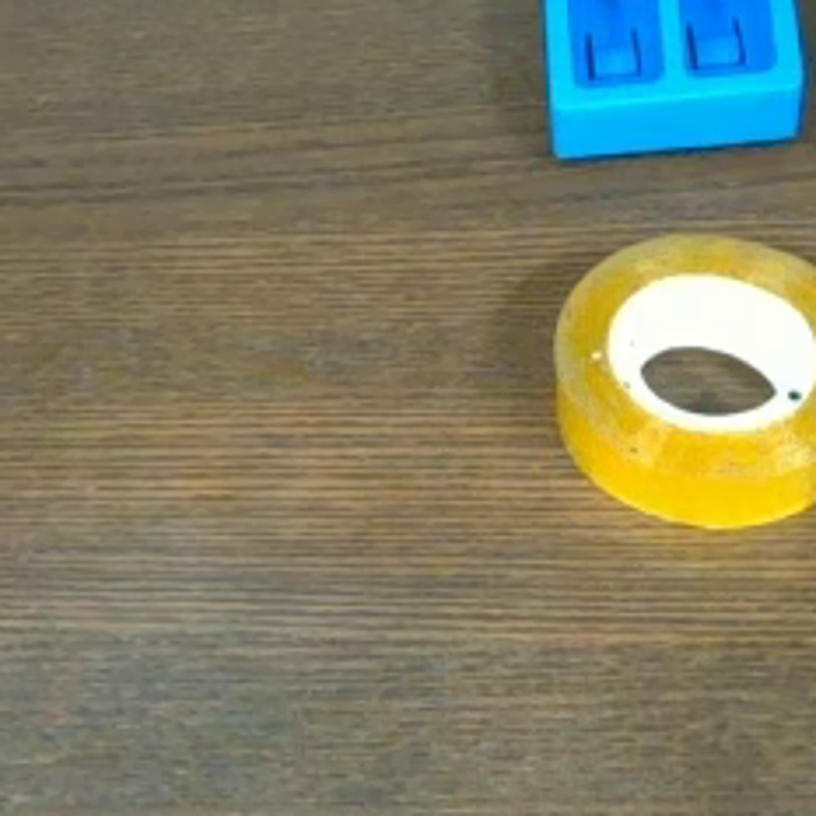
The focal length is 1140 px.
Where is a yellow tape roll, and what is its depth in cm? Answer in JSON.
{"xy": [723, 295], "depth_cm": 21.1}
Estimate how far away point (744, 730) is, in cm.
19.0
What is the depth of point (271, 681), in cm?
20.2
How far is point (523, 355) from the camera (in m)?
0.230
